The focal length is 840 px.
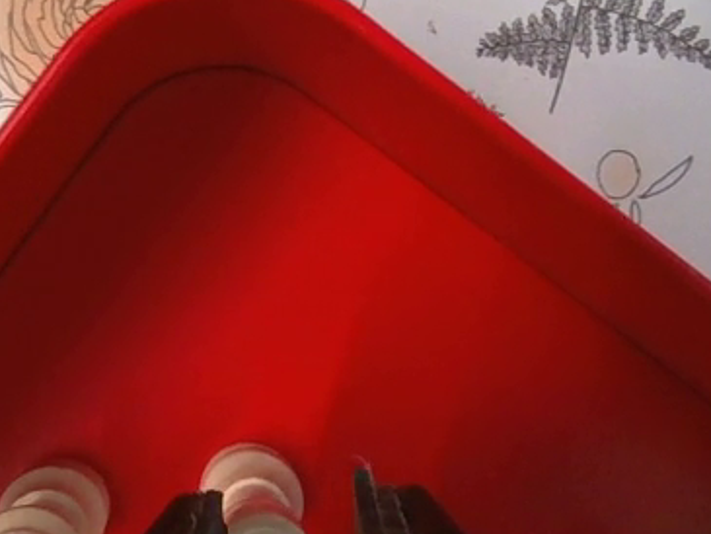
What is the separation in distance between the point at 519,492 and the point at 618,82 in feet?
0.24

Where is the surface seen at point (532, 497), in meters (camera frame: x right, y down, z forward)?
(0.029, 0.038, 0.143)

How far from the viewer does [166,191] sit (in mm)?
131

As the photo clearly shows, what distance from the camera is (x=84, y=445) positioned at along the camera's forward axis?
130 mm

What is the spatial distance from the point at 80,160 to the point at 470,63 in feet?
0.22

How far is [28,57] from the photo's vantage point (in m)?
0.13

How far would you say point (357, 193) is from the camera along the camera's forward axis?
136 millimetres

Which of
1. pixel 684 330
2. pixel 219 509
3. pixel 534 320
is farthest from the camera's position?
pixel 534 320

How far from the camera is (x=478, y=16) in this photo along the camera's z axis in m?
0.14

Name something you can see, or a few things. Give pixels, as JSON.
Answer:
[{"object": "red tray", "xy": [47, 154]}]

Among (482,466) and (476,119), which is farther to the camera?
(482,466)

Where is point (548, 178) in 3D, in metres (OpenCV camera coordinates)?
(0.022, -0.010, 0.097)

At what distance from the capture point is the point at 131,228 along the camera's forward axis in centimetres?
13.0

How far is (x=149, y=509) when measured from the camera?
13.2 centimetres

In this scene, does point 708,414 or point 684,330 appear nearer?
point 684,330

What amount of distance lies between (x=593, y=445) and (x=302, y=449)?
49mm

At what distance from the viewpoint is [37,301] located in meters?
0.13
